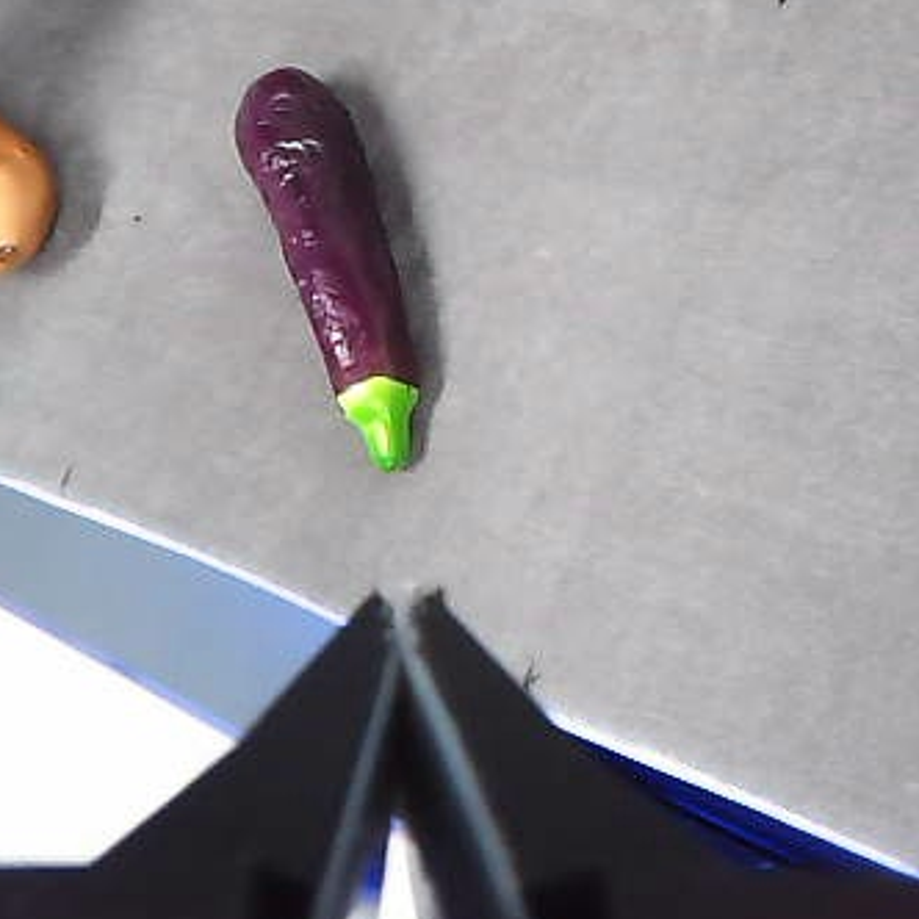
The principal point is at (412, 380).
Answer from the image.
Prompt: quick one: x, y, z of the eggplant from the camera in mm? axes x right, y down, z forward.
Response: [-29, -46, 447]

